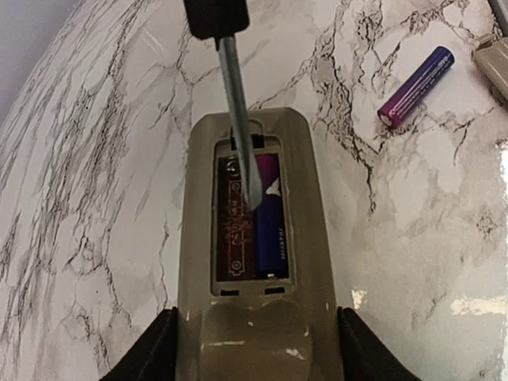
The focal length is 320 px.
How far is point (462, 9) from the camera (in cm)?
12.8
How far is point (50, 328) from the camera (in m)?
0.17
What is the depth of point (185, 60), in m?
0.22
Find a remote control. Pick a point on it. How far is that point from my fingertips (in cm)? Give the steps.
Where the fingertips would meet: at (258, 326), depth ≈ 9.3 cm
Remote control: at (254, 306), depth ≈ 8.2 cm
Ahead = object depth − fingertip depth = 8.2 − 9.3 = -1.1 cm
Right of the fingertips ≈ -0.1 cm
Down from the fingertips ≈ -1.3 cm
Straight-line distance = √(ahead² + right² + down²) = √((-1.1)² + (-0.1)² + (-1.3)²) = 1.7 cm
